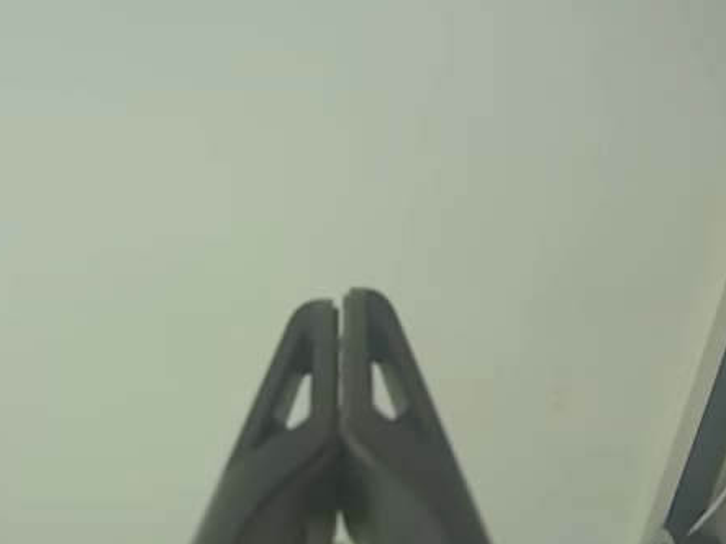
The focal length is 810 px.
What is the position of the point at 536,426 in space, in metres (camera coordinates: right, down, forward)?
(0.186, 0.167, 0.889)

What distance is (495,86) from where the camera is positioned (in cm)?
67.5

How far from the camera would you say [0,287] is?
71.0 cm

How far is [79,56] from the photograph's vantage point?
613mm

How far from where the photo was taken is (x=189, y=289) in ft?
2.420

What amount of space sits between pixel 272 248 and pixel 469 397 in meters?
0.277

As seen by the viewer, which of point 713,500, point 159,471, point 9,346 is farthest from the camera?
point 713,500

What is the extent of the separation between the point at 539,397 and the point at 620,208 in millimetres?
228

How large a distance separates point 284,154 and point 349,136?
0.058 metres

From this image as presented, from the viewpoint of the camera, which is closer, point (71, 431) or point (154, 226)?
point (154, 226)

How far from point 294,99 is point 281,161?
5.6 cm

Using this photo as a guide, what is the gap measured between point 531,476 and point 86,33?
66.2 cm

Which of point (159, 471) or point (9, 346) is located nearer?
point (9, 346)

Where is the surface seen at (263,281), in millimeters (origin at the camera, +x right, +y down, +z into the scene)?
(-94, 8, 744)

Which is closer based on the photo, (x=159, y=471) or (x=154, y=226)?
(x=154, y=226)

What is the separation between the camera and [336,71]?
0.649 metres

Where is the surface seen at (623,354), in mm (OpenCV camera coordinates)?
(268, 85, 851)

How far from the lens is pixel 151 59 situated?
0.622 metres

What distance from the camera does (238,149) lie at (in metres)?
0.673

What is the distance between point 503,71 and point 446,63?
50mm

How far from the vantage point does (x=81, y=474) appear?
83.6 cm

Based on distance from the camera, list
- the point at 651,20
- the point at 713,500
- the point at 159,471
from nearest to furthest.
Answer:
the point at 651,20, the point at 159,471, the point at 713,500

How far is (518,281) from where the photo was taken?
30.87 inches
